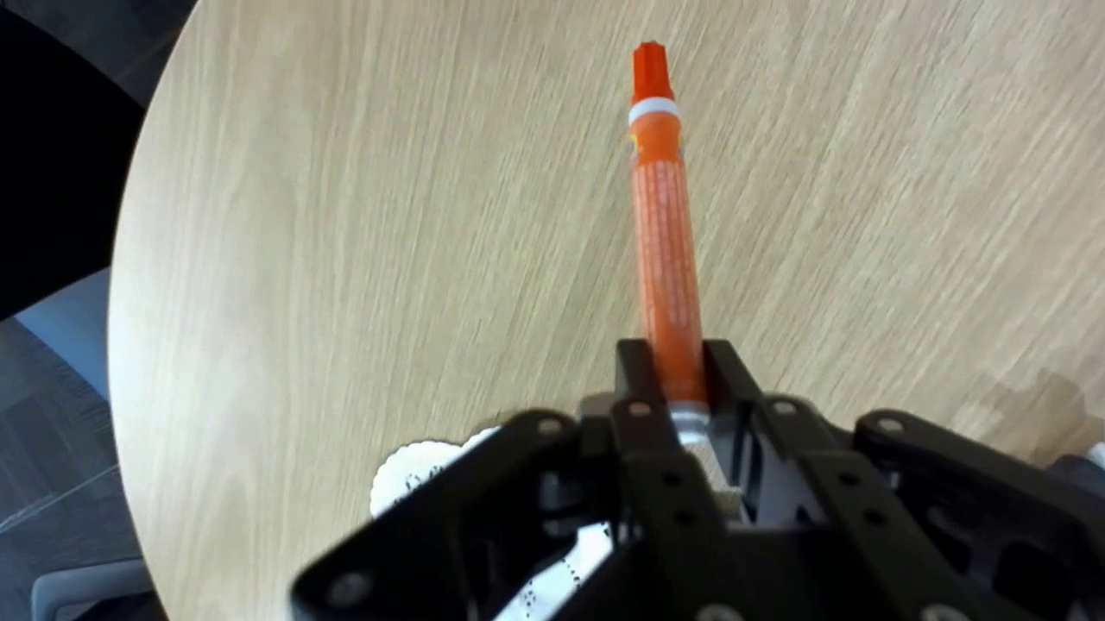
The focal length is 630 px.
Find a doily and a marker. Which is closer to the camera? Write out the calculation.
Doily: at (401, 465), depth: about 35.9 cm
Marker: at (665, 241), depth: about 16.4 cm
Compare the depths: 16.4 < 35.9
Closer to the camera: marker
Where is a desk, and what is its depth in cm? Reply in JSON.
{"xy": [389, 216], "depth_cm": 31.1}
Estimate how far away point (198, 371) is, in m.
0.392
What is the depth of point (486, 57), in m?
0.271
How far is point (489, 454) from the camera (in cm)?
11.2
